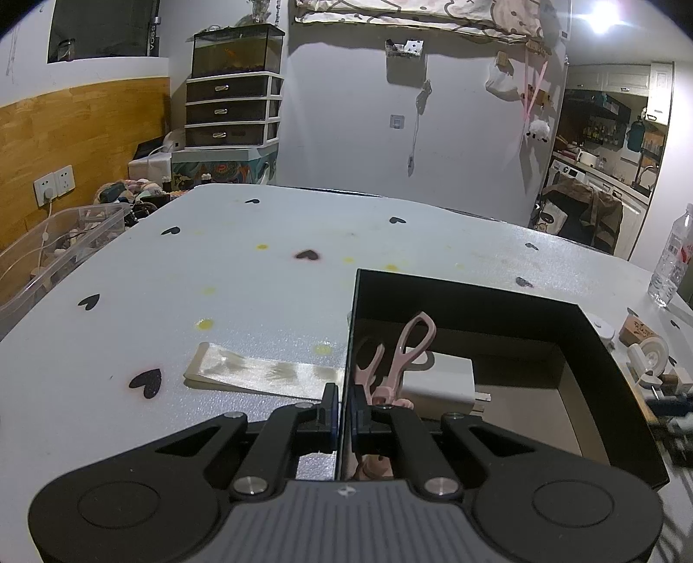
In the comparison between the white charger block near (438, 376) and the spot at (333, 370), the closer to the camera is the white charger block near (438, 376).
The range from the camera to the black box near (581, 320) is 21.7 cm.
In this image, the spot at (182, 105) is behind the satin ribbon strip near (259, 372) by roughly 82.9 cm.
From the look of it, the spot at (151, 396) is 19.8 cm from the camera.
The distance between the lens and the spot at (382, 273) is 22.6 cm.
From the viewpoint of this photo, the spot at (378, 551) is 4.2 cm away.
